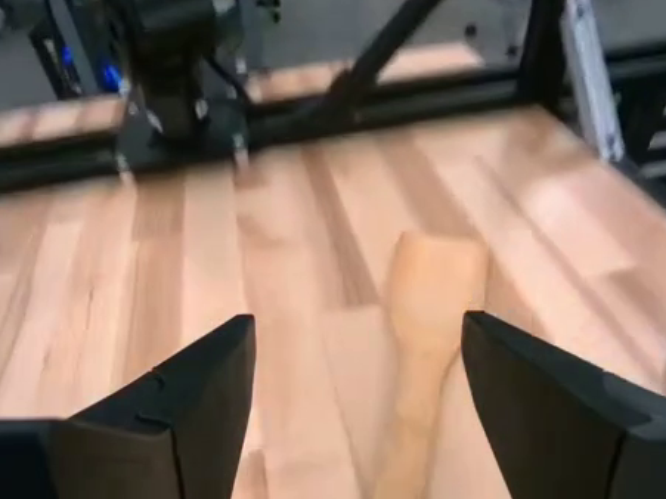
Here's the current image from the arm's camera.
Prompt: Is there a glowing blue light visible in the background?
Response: Yes, a blue glow is visible in the background at the upper left.

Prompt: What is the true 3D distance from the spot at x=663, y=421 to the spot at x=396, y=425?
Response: around 207 mm

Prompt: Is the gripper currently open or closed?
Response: The gripper is open.

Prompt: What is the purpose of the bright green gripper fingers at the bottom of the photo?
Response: The gripper fingers are black rather than bright green, and they serve to grasp objects.

